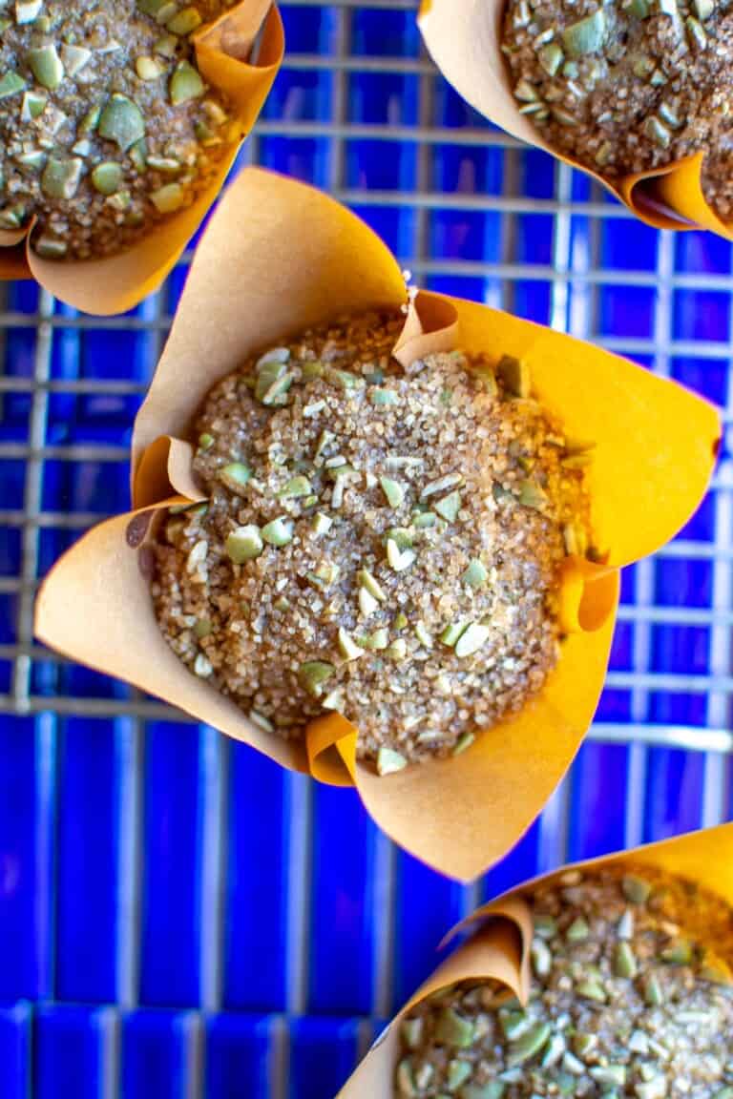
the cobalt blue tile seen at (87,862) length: 5.4 centimeters
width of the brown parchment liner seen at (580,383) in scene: 10.5 centimeters
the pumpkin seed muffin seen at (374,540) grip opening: 7.1 centimeters
